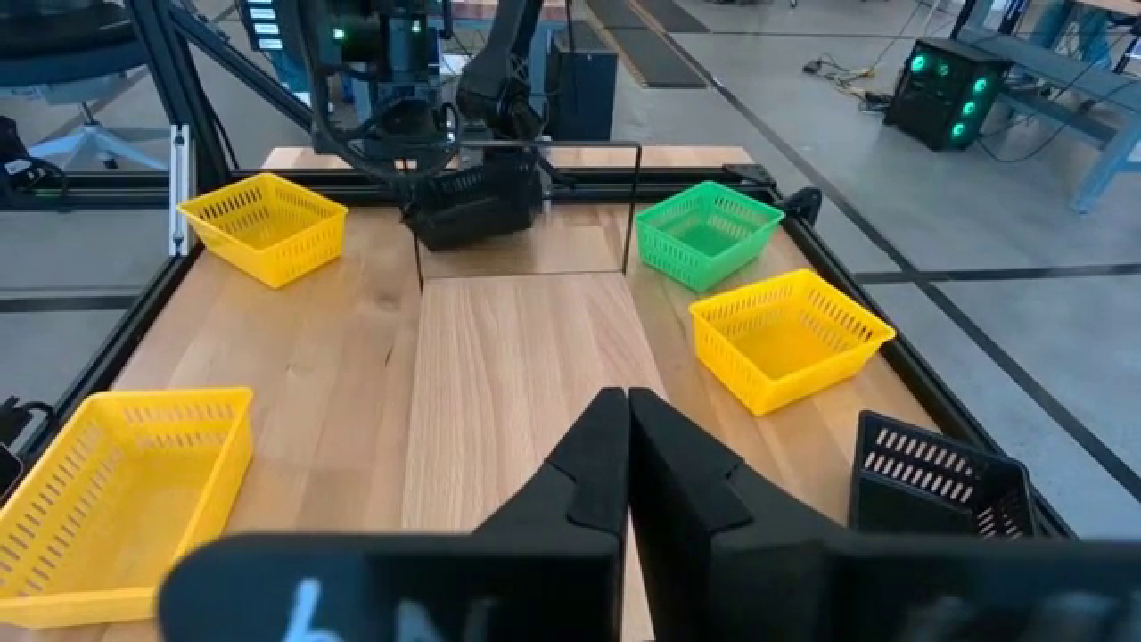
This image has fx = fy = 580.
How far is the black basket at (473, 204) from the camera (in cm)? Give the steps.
Actual size ≈ 17.4 cm
Opposite edges: (403, 220), (540, 184)
Size in the image = √((540 − 403)² + (220 − 184)²) = 142 px
Depth = focal length × actual size / size in the image = 580 × 17.4 / 142 = 71.1 cm
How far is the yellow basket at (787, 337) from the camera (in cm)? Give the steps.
Actual size ≈ 16.2 cm
Opposite edges: (707, 367), (857, 305)
Size in the image = √((857 − 707)² + (367 − 305)²) = 162 px
Depth = focal length × actual size / size in the image = 580 × 16.2 / 162 = 58.0 cm
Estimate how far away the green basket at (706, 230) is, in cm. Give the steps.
Actual size ≈ 13.1 cm
Opposite edges: (655, 205), (753, 259)
Size in the image = √((753 − 655)² + (259 − 205)²) = 112 px
Depth = focal length × actual size / size in the image = 580 × 13.1 / 112 = 67.8 cm
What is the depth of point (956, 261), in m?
2.434
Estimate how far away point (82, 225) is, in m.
2.252
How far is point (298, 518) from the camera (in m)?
0.411
